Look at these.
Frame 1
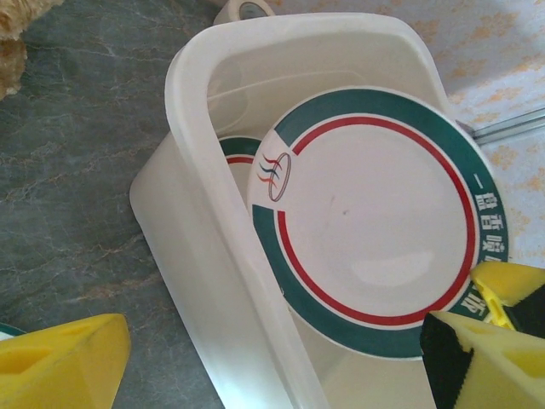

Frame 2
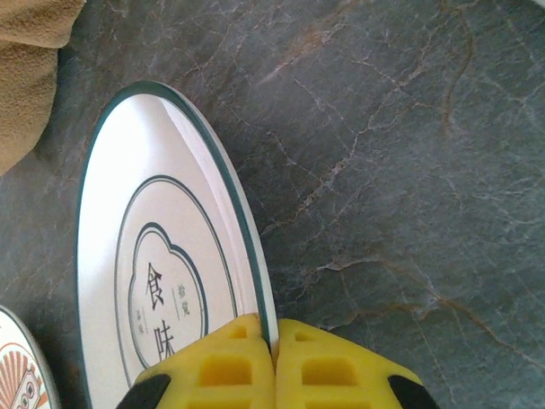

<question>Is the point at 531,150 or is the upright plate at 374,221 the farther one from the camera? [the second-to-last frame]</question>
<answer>The point at 531,150.</answer>
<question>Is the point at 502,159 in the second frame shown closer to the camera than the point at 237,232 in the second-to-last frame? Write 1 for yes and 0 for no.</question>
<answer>1</answer>
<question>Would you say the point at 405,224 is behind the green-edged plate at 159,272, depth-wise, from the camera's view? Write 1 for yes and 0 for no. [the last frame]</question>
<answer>0</answer>
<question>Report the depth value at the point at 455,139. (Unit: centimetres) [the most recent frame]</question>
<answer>~10.4 cm.</answer>
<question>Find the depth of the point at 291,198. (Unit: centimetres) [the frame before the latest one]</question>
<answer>~21.1 cm.</answer>
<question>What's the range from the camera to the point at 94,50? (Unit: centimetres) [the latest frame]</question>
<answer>~21.5 cm.</answer>
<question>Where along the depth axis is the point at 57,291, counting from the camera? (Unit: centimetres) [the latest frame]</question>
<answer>~23.8 cm.</answer>
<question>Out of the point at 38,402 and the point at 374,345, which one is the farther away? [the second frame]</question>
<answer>The point at 38,402.</answer>
